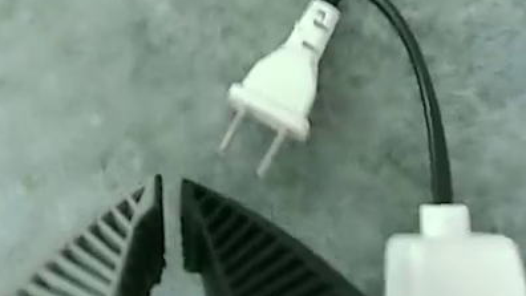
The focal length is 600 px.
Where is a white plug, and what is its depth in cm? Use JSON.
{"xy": [276, 92], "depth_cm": 15.3}
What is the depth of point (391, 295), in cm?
13.5
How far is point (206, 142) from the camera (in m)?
0.163
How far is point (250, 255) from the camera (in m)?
0.101
